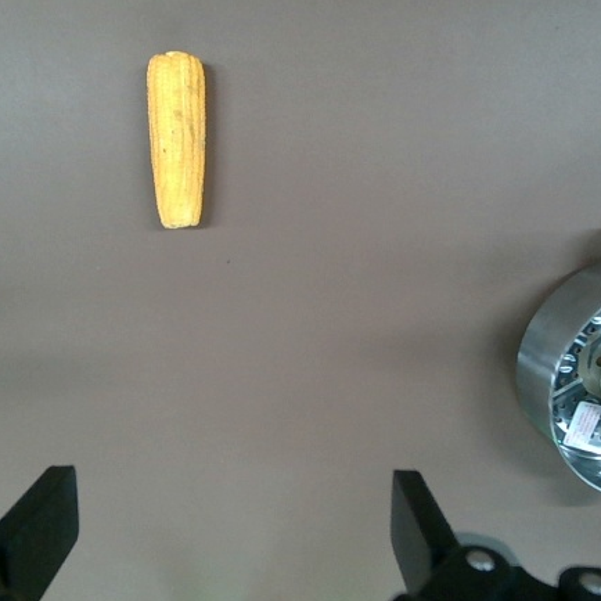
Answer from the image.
Along where the gripper points, the separation between its tips and the corn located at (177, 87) is 12.9 inches.
In the photo, the corn is found to the left of the gripper.
